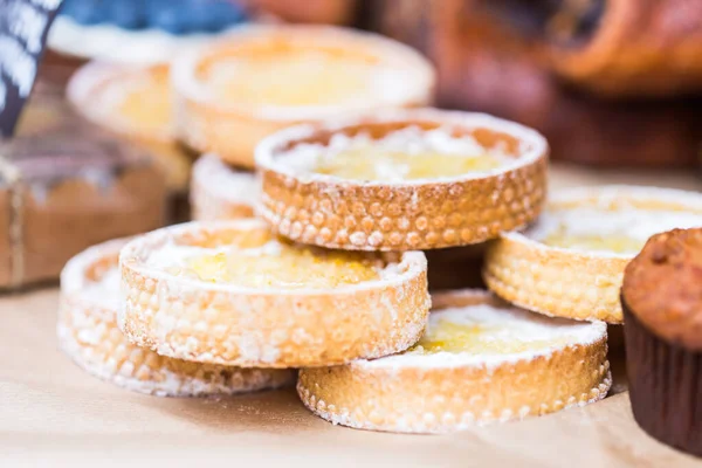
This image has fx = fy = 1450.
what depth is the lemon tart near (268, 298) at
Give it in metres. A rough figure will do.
That's 0.34 metres.
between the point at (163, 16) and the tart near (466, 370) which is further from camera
The point at (163, 16) is farther.
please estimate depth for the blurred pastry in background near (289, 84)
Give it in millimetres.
503 millimetres, roughly.
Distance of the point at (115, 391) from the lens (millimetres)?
Roughly 380 millimetres from the viewpoint.
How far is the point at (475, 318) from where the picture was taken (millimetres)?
385 millimetres from the camera.
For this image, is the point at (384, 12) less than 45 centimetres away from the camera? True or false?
false
